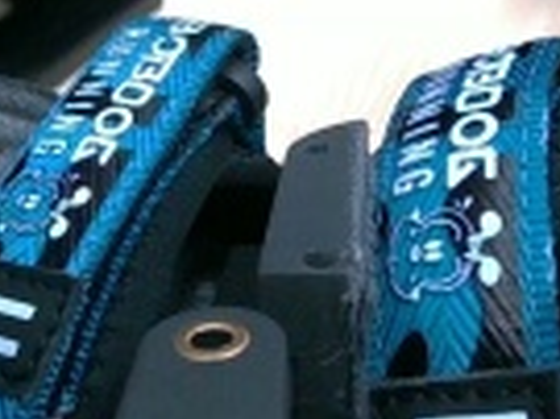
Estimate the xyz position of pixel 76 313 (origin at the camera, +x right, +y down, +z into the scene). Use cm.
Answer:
(-1.9, 1.0, 9.1)

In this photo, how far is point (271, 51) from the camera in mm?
345

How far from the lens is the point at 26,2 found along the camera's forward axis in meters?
0.322

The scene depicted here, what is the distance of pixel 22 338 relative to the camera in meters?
0.091

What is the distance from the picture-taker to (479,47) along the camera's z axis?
0.374 m

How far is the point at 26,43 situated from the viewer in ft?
0.996

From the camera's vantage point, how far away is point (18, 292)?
0.304 feet

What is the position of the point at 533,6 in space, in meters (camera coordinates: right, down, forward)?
(0.119, -0.096, 0.408)

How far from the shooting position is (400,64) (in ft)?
1.166

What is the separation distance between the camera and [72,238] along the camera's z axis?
0.094 m

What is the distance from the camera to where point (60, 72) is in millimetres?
309
